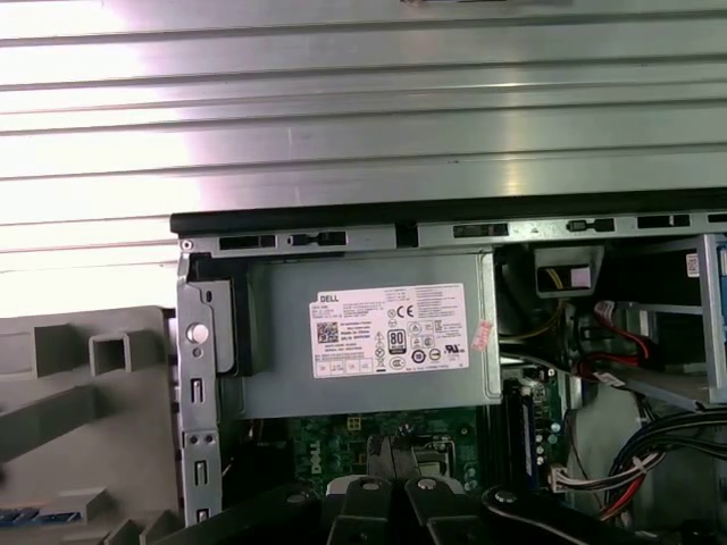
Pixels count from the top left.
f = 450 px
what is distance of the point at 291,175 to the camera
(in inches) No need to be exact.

About 15 inches from the camera.

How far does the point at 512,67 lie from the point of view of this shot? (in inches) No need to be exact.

Its depth is about 15 inches.

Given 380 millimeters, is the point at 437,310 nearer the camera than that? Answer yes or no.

Yes.

